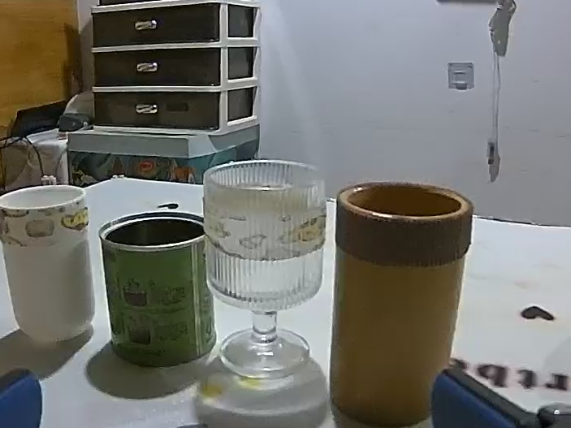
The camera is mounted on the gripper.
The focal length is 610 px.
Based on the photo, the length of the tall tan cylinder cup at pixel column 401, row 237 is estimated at 13.4 centimeters.
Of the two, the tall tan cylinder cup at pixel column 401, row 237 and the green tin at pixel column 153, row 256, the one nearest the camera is the tall tan cylinder cup.
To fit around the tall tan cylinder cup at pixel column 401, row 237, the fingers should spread 6.5 centimeters.
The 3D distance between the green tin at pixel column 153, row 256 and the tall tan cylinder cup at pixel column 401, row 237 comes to 15.3 centimeters.
